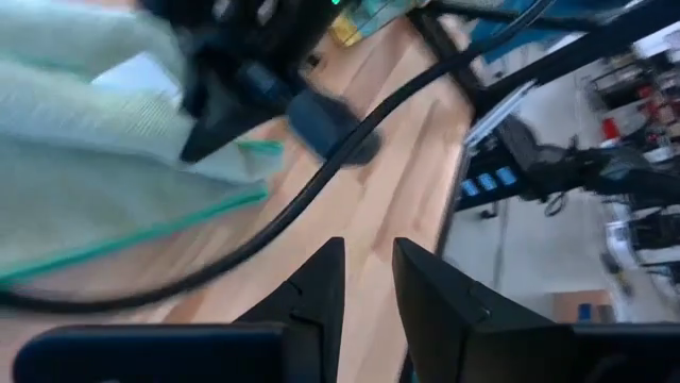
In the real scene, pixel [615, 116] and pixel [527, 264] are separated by 3249 mm, point to point.
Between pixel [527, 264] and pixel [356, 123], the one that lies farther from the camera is pixel [527, 264].
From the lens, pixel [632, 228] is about 4265 mm away.
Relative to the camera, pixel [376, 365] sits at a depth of 338 mm.
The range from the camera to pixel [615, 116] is 4486 mm.
